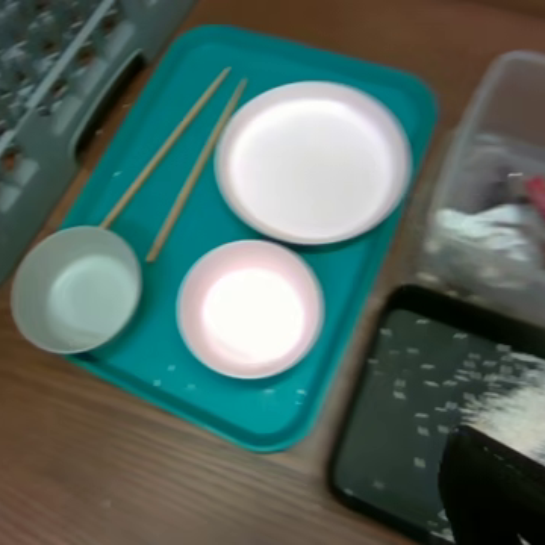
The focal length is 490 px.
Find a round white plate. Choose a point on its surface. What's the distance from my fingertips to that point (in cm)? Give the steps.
Where the fingertips would meet: pixel (201, 450), depth ≈ 9.5 cm
Round white plate: pixel (314, 146), depth ≈ 50.9 cm
Ahead = object depth − fingertip depth = 50.9 − 9.5 = 41.4 cm
Right of the fingertips ≈ 11.6 cm
Down from the fingertips ≈ -16.4 cm
Straight-line distance = √(ahead² + right² + down²) = √(41.4² + 11.6² + (-16.4)²) = 46.0 cm
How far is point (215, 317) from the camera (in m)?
0.450
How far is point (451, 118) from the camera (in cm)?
50.6
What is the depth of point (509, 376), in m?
0.411
